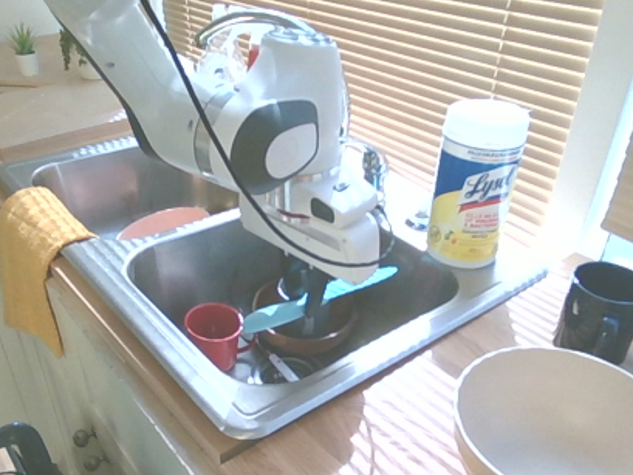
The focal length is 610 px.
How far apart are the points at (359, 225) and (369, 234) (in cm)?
1.5
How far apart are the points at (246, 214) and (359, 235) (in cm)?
18.0
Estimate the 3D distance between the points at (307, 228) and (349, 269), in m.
0.071
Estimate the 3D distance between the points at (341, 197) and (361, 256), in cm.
6.7
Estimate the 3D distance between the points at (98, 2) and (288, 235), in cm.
37.3
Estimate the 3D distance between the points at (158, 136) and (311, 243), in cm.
20.9
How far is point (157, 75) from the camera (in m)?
0.566
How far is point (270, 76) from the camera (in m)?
0.547
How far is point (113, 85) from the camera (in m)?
0.550
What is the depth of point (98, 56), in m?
0.512
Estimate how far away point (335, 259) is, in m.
0.676
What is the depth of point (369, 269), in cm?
66.9
